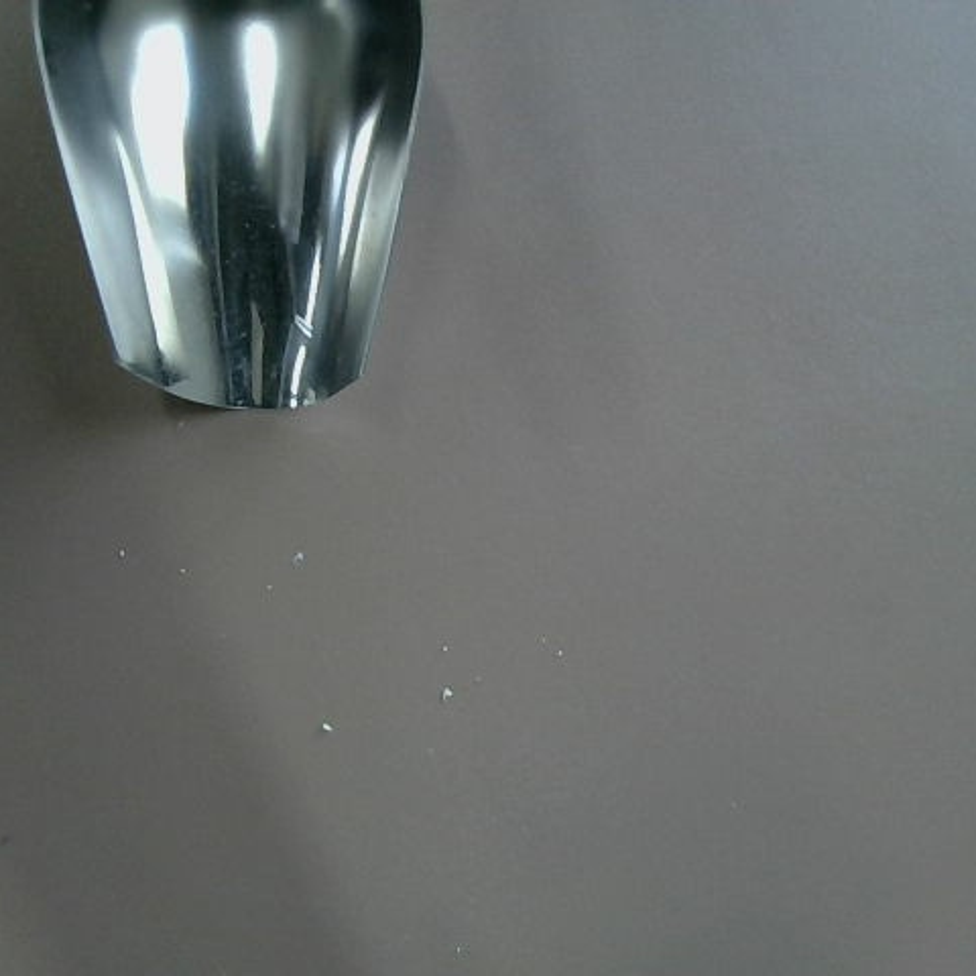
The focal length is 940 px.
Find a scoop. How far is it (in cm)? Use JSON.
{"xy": [232, 133], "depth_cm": 24.9}
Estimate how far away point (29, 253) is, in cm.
27.3
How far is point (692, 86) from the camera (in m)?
0.281
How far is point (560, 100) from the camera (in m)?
0.279
